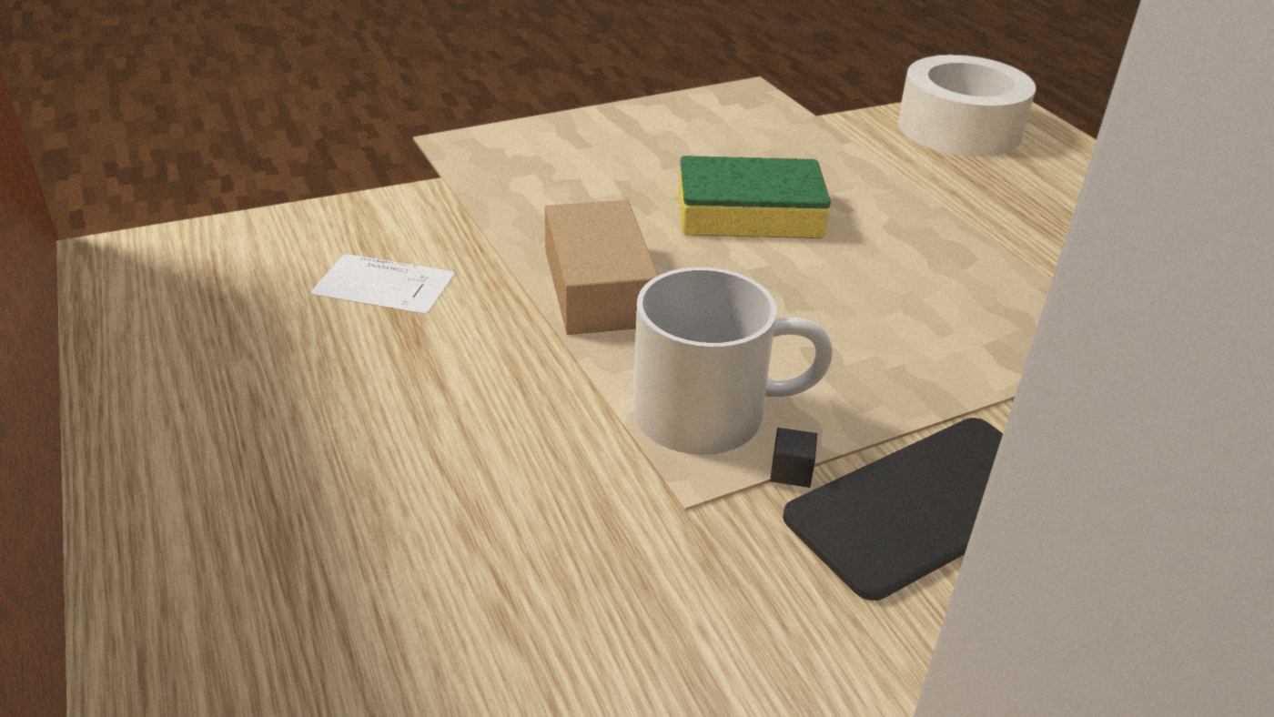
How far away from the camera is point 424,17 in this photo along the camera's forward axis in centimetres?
293.1

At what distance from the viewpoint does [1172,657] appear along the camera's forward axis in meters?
0.257

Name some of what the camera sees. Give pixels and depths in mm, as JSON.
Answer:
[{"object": "block", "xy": [793, 457], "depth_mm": 593}]

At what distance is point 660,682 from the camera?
502mm

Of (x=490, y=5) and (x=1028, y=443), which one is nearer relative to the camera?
(x=1028, y=443)

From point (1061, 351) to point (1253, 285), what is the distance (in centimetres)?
6.0

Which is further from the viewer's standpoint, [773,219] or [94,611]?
[773,219]

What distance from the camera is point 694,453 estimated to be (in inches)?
24.57

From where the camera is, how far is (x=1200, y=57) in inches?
8.52

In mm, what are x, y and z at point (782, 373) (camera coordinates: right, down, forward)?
(93, 10, 688)

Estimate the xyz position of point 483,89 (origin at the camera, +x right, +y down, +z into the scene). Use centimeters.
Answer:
(-36.5, -63.9, 256.8)

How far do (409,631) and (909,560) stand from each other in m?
0.255

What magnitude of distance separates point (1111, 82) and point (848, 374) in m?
2.414

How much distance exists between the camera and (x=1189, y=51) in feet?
0.717

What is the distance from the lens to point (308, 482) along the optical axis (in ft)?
1.965

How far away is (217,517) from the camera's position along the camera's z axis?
576 mm

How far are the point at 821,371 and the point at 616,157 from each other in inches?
14.20

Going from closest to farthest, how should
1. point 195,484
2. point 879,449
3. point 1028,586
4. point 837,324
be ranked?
point 1028,586, point 195,484, point 879,449, point 837,324
